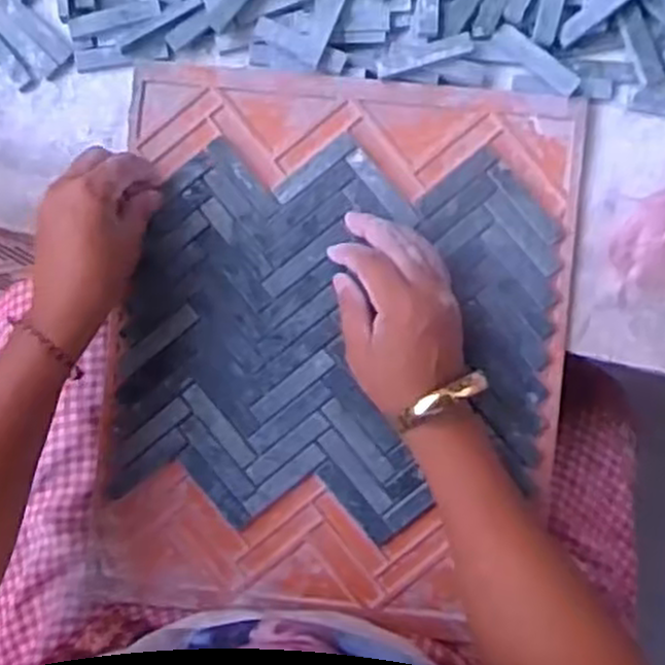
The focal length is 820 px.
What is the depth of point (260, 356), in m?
0.539
